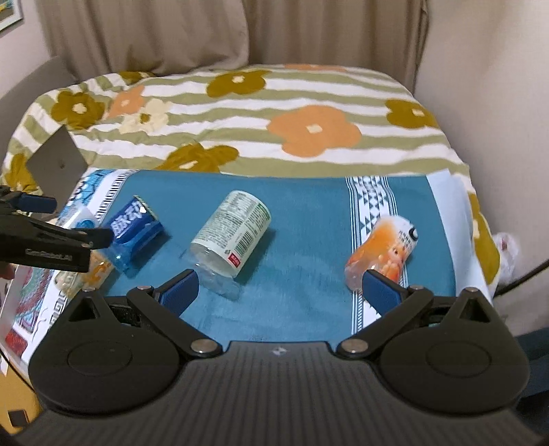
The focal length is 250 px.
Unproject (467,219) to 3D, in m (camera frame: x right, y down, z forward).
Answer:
(0.249, 0.012, 0.271)

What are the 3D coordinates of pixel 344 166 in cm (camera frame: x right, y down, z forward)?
(17.7, -11.9, 66.3)

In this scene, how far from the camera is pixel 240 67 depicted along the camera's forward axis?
108.8cm

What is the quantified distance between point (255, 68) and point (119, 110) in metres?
0.689

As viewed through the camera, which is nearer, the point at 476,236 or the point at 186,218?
the point at 186,218

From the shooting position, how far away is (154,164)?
2.387 ft

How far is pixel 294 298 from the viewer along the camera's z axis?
276mm

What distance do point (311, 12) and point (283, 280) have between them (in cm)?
129.5

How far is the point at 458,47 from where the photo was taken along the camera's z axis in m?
0.672

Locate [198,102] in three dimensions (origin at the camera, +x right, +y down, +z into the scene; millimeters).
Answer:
(-318, -434, 933)

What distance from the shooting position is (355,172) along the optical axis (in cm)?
64.1

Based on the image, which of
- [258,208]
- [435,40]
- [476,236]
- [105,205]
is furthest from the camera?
[435,40]

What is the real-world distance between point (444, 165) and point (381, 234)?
19.28 inches

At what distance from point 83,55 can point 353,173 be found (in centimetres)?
169.5

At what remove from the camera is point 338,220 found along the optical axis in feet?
1.108

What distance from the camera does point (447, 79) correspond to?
0.818m

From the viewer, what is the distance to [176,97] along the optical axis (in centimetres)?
97.1

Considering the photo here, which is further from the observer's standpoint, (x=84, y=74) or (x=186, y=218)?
(x=84, y=74)

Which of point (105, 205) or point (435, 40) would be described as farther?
point (435, 40)

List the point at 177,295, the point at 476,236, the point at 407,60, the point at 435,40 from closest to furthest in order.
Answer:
the point at 177,295
the point at 476,236
the point at 435,40
the point at 407,60

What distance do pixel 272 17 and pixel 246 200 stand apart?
48.04 inches

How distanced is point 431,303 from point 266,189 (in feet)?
1.046

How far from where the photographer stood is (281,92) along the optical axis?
2.967 feet
